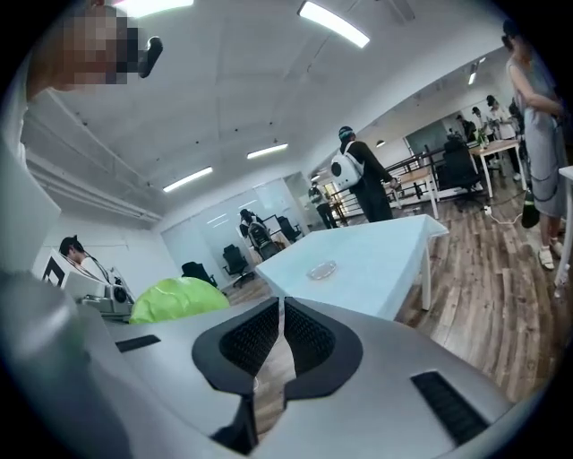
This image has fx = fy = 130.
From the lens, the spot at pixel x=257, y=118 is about 273 centimeters away.
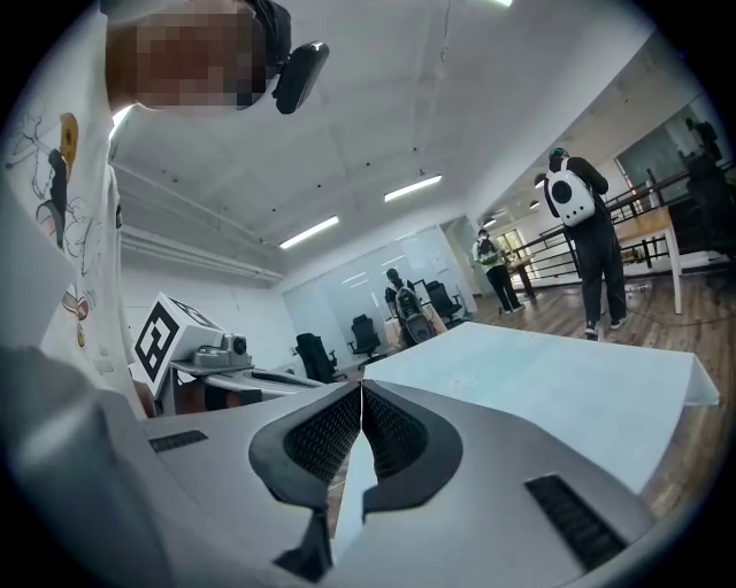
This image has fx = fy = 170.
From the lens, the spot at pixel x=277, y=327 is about 345 centimeters away.
